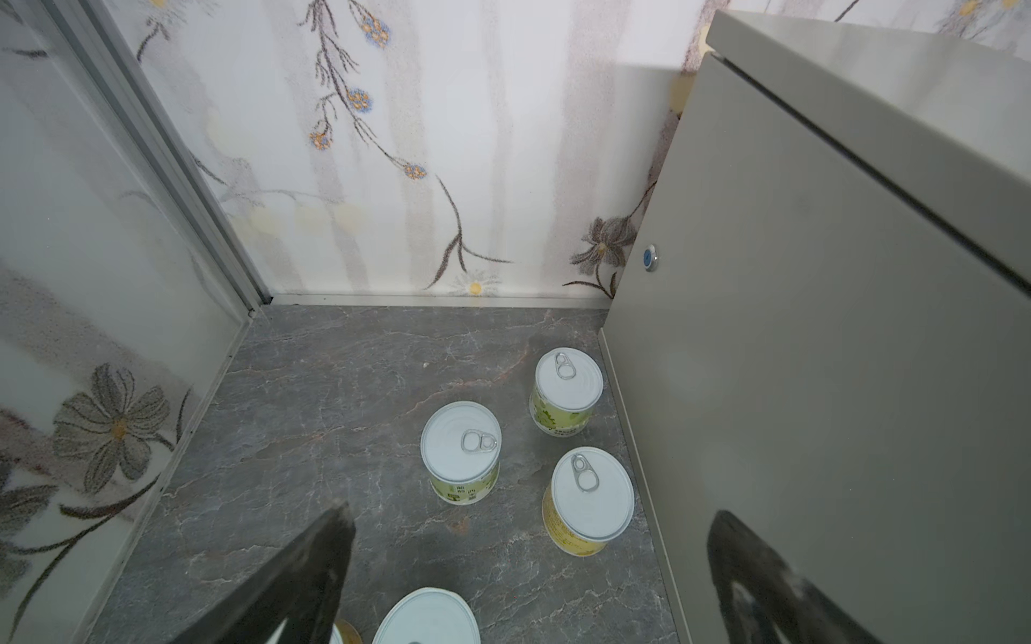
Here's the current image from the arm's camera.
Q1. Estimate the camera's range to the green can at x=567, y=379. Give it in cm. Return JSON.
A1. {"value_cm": 39.4}

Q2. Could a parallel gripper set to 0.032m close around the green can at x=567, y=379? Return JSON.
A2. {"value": false}

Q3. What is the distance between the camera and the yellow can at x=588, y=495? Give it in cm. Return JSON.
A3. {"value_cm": 32.0}

